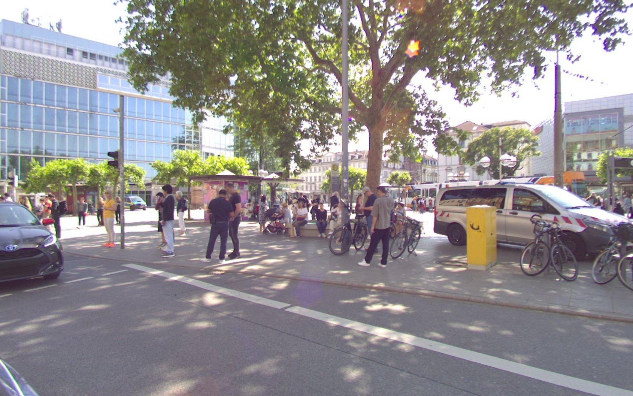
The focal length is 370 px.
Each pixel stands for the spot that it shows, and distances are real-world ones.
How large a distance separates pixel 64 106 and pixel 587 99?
82979 millimetres

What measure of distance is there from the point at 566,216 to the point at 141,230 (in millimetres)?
17224

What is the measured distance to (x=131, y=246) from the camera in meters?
11.6

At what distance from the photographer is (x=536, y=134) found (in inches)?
2755

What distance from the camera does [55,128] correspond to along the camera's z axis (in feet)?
209

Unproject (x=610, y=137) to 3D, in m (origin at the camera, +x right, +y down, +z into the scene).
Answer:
(39.63, -7.97, 51.19)

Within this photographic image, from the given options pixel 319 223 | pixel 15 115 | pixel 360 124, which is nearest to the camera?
pixel 319 223

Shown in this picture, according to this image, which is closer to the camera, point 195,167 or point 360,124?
point 360,124

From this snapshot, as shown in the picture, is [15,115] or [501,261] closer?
[501,261]

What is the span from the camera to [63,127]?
64.5 meters

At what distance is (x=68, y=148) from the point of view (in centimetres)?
6528

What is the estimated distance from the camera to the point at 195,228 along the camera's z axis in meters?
18.6

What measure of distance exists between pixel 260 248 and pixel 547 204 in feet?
25.3

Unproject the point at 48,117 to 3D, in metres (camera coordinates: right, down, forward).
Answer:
(-46.32, -13.58, 63.41)

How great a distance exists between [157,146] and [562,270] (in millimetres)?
78571

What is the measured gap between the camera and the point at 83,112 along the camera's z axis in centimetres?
6659

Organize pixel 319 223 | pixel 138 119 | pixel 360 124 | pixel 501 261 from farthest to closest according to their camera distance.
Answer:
pixel 138 119
pixel 360 124
pixel 319 223
pixel 501 261

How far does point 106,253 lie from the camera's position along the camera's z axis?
32.7ft

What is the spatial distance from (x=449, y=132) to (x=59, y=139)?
70972 mm

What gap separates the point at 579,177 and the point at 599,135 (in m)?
29.9

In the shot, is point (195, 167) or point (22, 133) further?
point (22, 133)

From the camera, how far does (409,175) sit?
65584 millimetres

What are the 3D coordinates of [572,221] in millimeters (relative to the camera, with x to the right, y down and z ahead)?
(7387, 662, 10969)
